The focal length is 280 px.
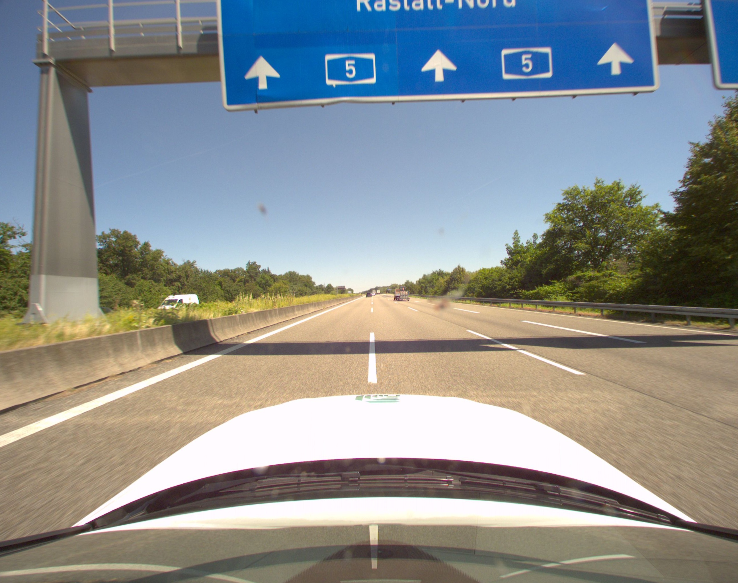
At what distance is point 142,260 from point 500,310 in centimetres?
7068

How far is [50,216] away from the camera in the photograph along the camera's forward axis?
6.05m

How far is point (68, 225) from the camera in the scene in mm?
6384

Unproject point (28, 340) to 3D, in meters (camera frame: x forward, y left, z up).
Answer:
(4.47, 5.60, -0.81)

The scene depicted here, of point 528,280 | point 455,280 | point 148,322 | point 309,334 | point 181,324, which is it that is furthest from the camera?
point 455,280

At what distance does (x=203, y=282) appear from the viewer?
211 feet

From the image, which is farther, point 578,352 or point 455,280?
point 455,280

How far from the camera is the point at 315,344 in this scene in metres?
8.45

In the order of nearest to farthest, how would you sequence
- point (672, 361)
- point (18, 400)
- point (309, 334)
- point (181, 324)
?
point (18, 400)
point (672, 361)
point (181, 324)
point (309, 334)

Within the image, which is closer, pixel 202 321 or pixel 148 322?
pixel 148 322

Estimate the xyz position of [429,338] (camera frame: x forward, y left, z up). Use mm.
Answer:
(9216, -1858, -1595)

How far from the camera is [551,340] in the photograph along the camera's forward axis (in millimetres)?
8307

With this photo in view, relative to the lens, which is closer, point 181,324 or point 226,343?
point 181,324

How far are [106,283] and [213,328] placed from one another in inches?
1899

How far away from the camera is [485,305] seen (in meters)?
28.5

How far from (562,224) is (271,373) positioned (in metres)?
29.3

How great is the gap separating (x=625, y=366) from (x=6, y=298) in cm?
5617

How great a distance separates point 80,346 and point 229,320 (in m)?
5.03

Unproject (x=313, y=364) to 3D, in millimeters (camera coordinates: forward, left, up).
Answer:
(5960, 1320, -1594)

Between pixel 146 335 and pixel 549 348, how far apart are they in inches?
382

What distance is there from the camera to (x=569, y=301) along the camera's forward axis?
2022cm

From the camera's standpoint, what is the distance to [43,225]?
19.5 feet

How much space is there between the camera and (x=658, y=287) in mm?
14307
